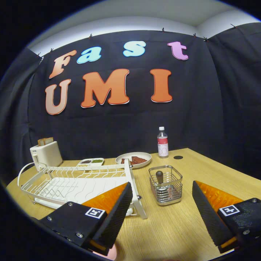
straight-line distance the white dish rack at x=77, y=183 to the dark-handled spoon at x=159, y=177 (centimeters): 32.8
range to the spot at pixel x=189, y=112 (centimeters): 75.8
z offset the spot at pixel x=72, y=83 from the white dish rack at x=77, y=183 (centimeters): 37.0
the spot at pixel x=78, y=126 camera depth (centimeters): 78.4
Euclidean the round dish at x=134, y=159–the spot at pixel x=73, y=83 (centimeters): 75.3
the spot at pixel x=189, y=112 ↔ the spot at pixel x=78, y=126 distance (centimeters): 79.6
